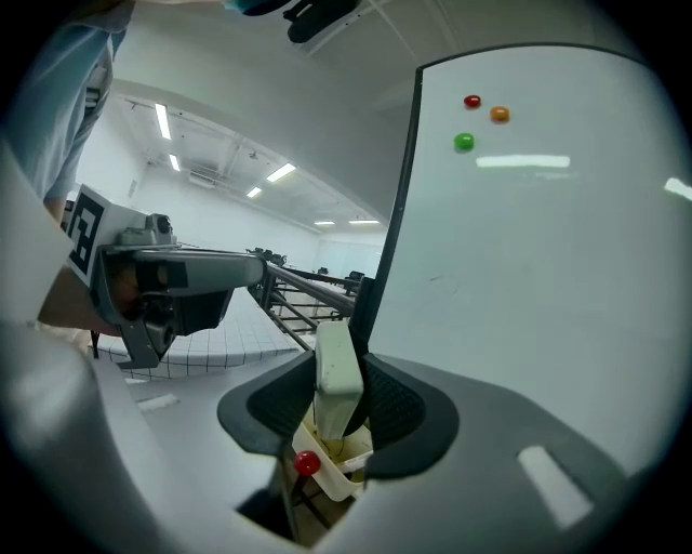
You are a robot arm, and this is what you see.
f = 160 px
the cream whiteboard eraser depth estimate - 0.3 feet
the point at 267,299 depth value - 4.8 feet
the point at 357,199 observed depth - 7.1 feet
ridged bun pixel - ridged bun not found
